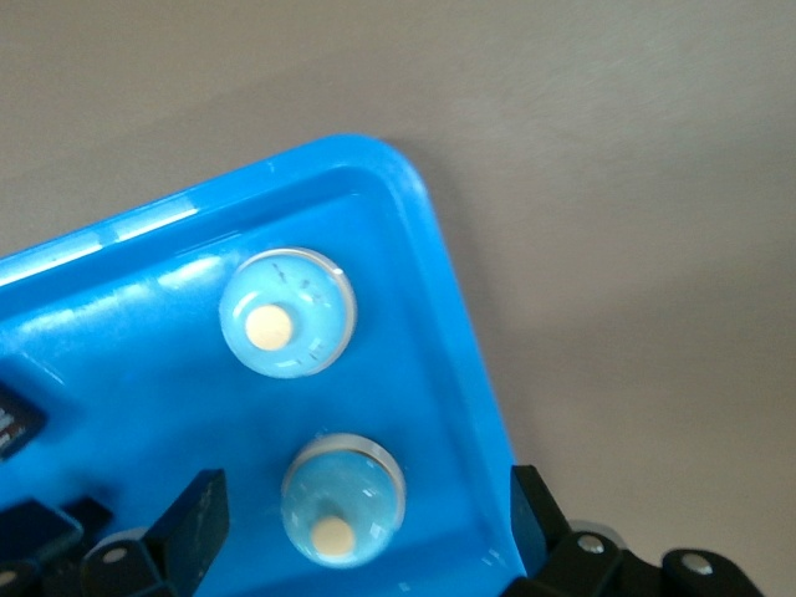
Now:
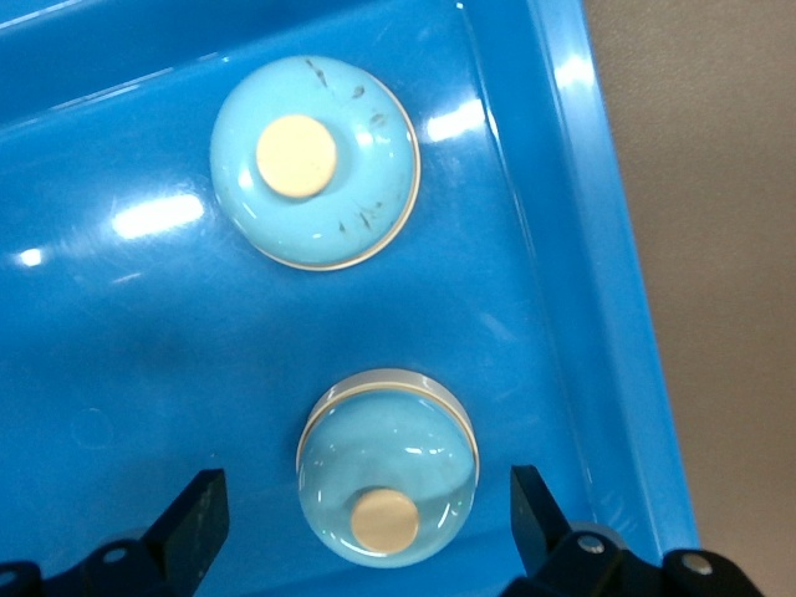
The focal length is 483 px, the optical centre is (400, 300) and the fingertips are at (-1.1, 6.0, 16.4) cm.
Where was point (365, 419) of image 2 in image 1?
[322, 470]
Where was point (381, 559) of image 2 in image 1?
[331, 562]
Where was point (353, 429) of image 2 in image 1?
[315, 477]
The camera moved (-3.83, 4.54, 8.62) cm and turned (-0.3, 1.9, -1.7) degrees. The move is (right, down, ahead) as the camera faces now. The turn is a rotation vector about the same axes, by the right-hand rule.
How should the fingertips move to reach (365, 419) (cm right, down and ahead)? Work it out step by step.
In image 1: (322, 470)
Lens distortion: small
Without the rotation = (322, 470) rotated by (0.3, -1.9, 1.7) degrees = (301, 466)
Shift in x = 301 - 365 = -64 px
Pixels from centre = 301 - 400 = -99 px
Depth = (focal length · move right - pixels from centre · move ahead) / shift = (483 · (-3.83) - (-99) · 8.62) / (-64) = (-1849.89 - (-853.38)) / (-64) = -996.51 / (-64) = 15.6 cm
Right of the camera = (x - centre x) · depth / focal length = (365 - 400) · 15.6 / 483 = -1.1 cm
Down from the camera = (y - centre y) · depth / focal length = (419 - 300) · 15.6 / 483 = 3.8 cm
From the fingertips = (right, down, depth) - fingertips = (-1.1, 3.8, 15.6) - (-1.1, 6.0, 16.4) = (0.0, -2.2, -0.8) cm
Between the fingers? no
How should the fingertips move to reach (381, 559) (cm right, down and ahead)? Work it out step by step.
In image 1: (331, 562)
Lens distortion: small
Without the rotation = (331, 562) rotated by (0.3, -1.9, 1.7) degrees = (307, 558)
Shift in x = 307 - 381 = -74 px
Pixels from centre = 307 - 400 = -93 px
Depth = (focal length · move right - pixels from centre · move ahead) / shift = (483 · (-3.83) - (-93) · 8.62) / (-74) = (-1849.89 - (-801.66)) / (-74) = -1048.23 / (-74) = 14.2 cm
Right of the camera = (x - centre x) · depth / focal length = (381 - 400) · 14.2 / 483 = -0.6 cm
Down from the camera = (y - centre y) · depth / focal length = (559 - 300) · 14.2 / 483 = 7.6 cm
From the fingertips = (right, down, depth) - fingertips = (-0.6, 7.6, 14.2) - (-1.1, 6.0, 16.4) = (0.5, 1.6, -2.2) cm
Between the fingers? maybe
